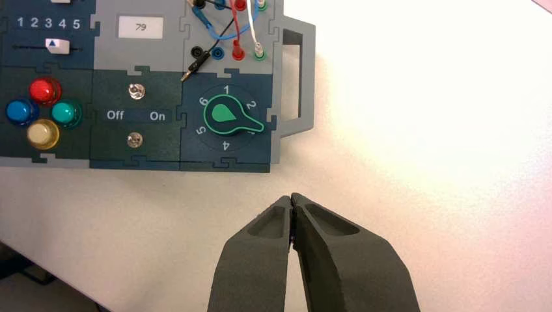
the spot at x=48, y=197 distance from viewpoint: 0.39 metres.
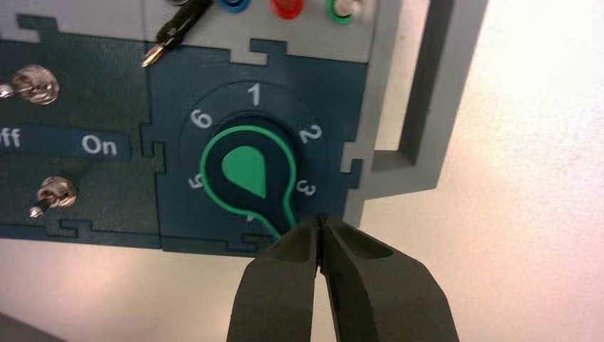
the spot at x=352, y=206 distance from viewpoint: 0.16 metres.
